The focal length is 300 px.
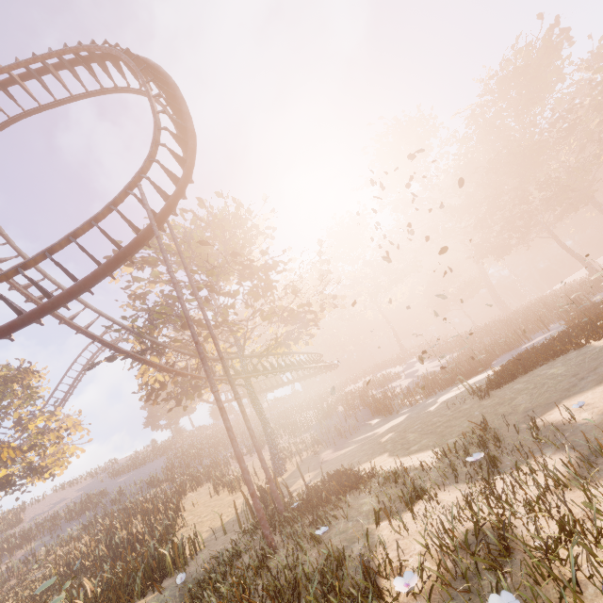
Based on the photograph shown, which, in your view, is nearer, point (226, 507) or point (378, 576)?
point (378, 576)

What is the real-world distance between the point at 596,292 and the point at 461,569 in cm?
3797

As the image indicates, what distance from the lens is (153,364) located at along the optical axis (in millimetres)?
17281

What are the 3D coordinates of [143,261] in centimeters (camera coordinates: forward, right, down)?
(2047, -1071, -272)

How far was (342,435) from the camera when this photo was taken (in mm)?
20766

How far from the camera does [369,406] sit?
23.9 meters

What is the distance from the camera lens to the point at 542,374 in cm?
951

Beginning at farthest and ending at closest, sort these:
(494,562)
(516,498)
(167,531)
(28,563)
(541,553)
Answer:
(28,563)
(167,531)
(516,498)
(494,562)
(541,553)

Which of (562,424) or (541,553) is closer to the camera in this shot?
(541,553)

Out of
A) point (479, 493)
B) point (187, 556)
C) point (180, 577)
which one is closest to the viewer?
point (479, 493)

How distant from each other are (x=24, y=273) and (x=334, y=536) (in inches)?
434

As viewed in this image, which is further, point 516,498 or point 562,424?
point 562,424

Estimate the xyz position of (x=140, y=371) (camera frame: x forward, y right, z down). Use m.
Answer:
(18.77, -10.00, 4.37)

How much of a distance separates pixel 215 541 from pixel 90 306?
1407 cm

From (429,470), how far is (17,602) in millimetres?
24165

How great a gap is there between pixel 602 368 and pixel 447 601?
765 cm

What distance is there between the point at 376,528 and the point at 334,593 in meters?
1.52

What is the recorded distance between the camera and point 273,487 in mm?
8711

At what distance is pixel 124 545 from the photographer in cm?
1752

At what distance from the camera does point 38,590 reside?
287 inches

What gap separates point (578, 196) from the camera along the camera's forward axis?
4034cm

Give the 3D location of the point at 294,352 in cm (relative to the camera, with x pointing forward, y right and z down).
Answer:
(2742, -64, 467)

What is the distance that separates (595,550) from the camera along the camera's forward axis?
2.96 m
